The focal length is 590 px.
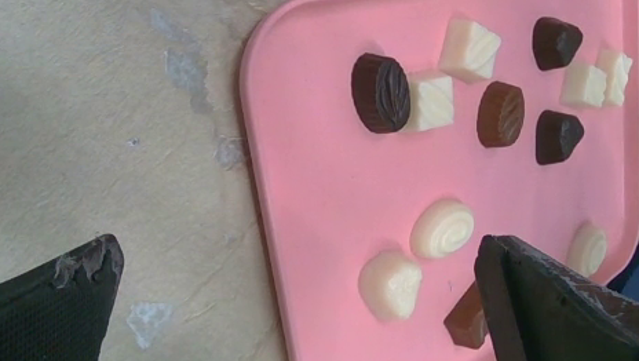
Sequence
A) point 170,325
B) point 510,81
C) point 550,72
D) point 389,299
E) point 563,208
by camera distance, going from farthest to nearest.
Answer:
point 563,208 → point 550,72 → point 510,81 → point 389,299 → point 170,325

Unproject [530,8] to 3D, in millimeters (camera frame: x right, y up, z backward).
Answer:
(120, 97, -325)

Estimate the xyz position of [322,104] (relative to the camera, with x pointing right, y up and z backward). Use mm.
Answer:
(2, 32, -250)

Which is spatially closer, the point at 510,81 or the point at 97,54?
the point at 97,54

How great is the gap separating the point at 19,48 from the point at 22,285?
0.10 metres

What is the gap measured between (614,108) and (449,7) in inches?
7.25

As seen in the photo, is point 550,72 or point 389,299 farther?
point 550,72

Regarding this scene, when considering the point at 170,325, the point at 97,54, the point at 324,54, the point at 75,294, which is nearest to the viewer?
the point at 75,294

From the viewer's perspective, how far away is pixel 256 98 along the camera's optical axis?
0.757 feet

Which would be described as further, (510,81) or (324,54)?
(510,81)

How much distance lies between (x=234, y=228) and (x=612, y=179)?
0.30 meters

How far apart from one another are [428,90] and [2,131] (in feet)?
0.56

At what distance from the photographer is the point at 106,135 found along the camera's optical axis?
20.0 cm

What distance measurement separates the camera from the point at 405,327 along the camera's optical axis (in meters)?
0.30

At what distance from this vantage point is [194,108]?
21.7 cm

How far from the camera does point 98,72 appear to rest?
7.66 inches

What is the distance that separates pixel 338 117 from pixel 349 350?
0.11 meters

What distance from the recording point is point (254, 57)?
0.720 feet

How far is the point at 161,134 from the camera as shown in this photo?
211mm

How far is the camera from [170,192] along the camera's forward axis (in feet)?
0.71

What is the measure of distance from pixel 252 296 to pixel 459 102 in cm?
14.3

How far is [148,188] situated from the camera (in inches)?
8.33

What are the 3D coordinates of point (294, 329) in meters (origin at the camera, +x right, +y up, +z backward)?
(-0.010, -0.062, -0.252)
